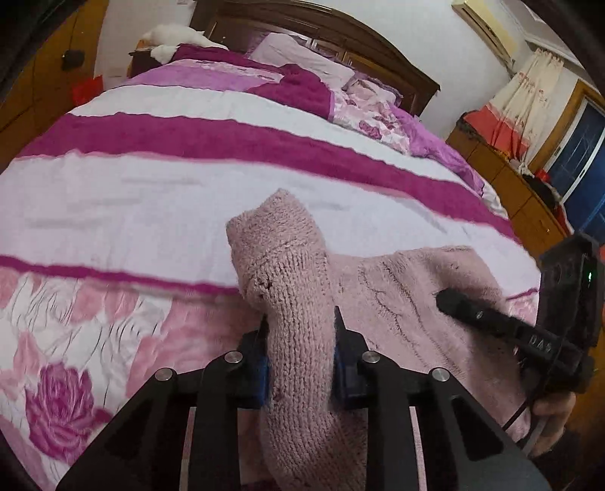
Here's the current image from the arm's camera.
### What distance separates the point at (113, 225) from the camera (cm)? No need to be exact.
17 cm

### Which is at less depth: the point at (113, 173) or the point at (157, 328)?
the point at (157, 328)

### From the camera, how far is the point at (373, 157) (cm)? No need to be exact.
52 cm

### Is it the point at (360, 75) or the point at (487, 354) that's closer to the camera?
the point at (487, 354)

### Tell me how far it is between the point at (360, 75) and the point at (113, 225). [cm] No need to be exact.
177 cm

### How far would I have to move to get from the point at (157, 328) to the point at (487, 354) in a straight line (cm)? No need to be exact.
25 cm

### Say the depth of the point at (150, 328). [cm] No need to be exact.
13 cm

